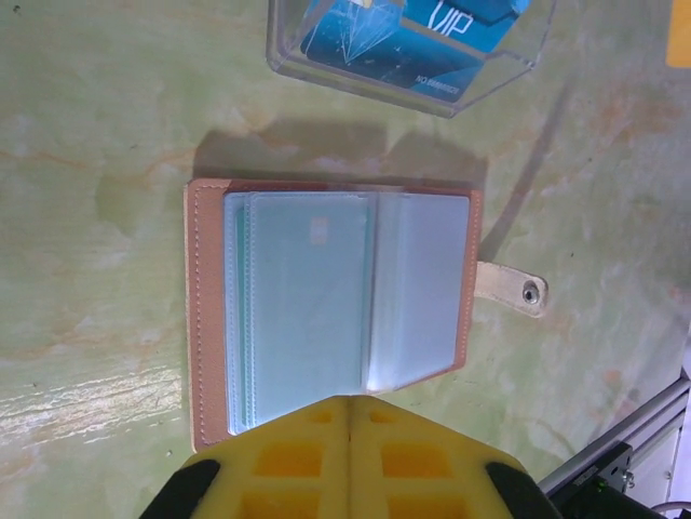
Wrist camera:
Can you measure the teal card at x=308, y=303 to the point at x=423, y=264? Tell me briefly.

Just about 66 mm.

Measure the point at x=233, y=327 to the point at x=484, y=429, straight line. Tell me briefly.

214 mm or so.

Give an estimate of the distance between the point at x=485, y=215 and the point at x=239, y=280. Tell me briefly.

Estimated: 159 mm.

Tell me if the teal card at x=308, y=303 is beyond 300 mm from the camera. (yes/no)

No.

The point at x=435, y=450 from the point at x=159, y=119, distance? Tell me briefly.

About 129 mm, straight-line.

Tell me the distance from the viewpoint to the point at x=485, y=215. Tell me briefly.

Its depth is about 251 mm.

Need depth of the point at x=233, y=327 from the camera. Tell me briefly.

About 158 mm from the camera.

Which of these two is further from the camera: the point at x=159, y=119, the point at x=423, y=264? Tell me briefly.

It would be the point at x=423, y=264.

